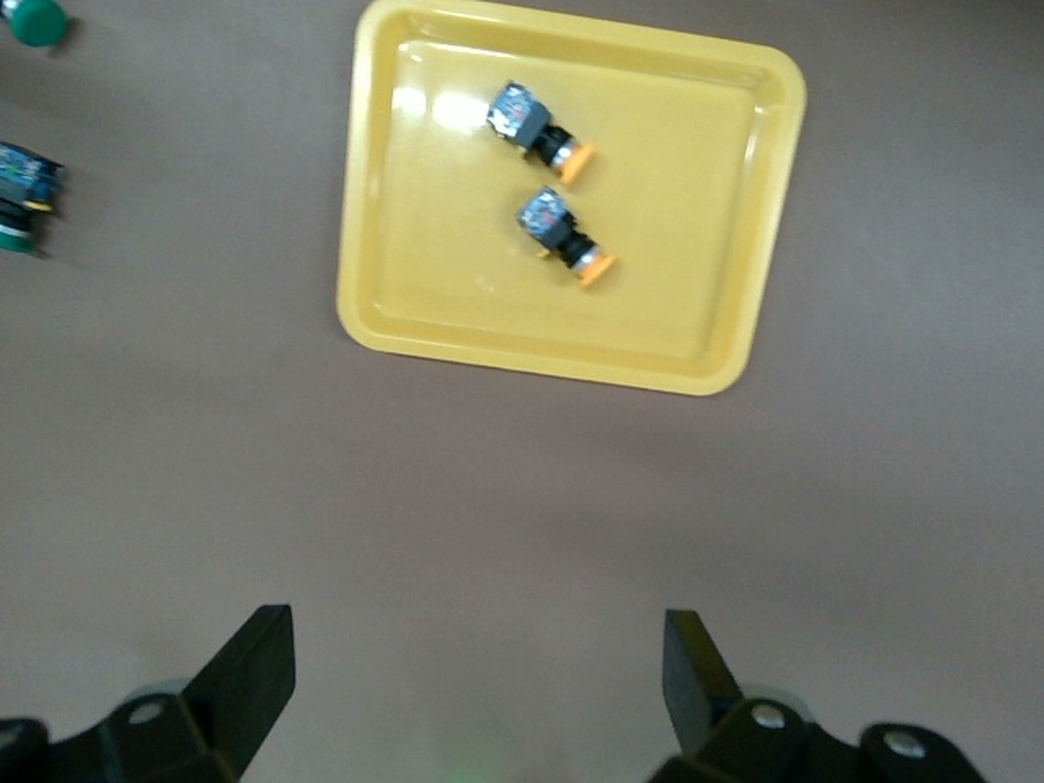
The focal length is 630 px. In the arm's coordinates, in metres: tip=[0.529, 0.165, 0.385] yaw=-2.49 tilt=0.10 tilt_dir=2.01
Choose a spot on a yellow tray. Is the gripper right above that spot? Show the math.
Yellow tray: at (553, 362)
Where the gripper would land: (517, 373)
Error right in the picture: about 0.030 m
Error up in the picture: about 0.008 m
Picture right, in the arm's axes = (cos(yaw), sin(yaw)) = (cos(-2.49), sin(-2.49)) = (-0.795, -0.606)
Picture up, in the arm's axes = (-sin(yaw), cos(yaw)) = (0.606, -0.795)
Move = error right * picture right + error up * picture up = 0.030 * (-0.795, -0.606) + 0.008 * (0.606, -0.795) = (-0.019, -0.025) m
Target = tip + move = (0.529, 0.165) + (-0.019, -0.025) = (0.510, 0.140) m
Distance to move = sqrt((-0.019)^2 + (-0.025)^2) = 0.031 m
Lined up (within 0.02 m)? 0.031 >= 0.02, so no
